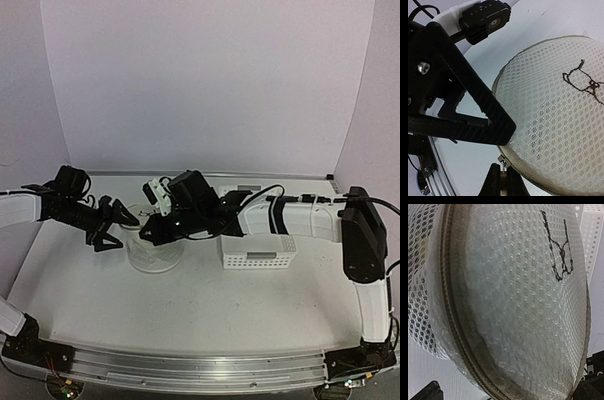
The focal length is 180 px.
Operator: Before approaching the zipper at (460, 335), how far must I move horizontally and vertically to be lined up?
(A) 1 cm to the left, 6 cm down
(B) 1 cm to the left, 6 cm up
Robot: B
